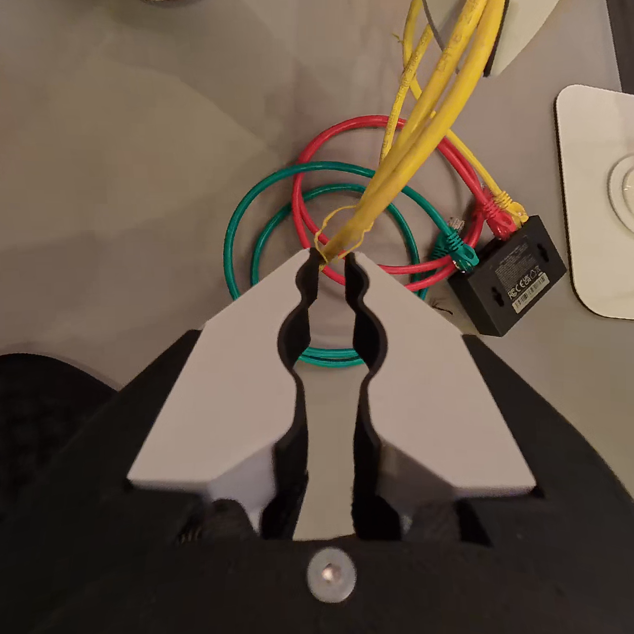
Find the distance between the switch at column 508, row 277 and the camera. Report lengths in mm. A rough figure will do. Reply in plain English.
It's 294 millimetres away.

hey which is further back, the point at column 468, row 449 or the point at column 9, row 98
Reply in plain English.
The point at column 9, row 98, I'd say.

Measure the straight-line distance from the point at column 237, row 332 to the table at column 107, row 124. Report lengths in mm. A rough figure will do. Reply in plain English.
I get 293 millimetres.

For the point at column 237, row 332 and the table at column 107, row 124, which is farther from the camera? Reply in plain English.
The table at column 107, row 124 is the farther one.

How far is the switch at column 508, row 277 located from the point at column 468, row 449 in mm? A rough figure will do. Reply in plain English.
They're about 258 millimetres apart.

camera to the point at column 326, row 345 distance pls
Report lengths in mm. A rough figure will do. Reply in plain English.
It's roughly 298 millimetres from the lens.

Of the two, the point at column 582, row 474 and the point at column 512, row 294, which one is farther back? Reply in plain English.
Looks like the point at column 512, row 294.

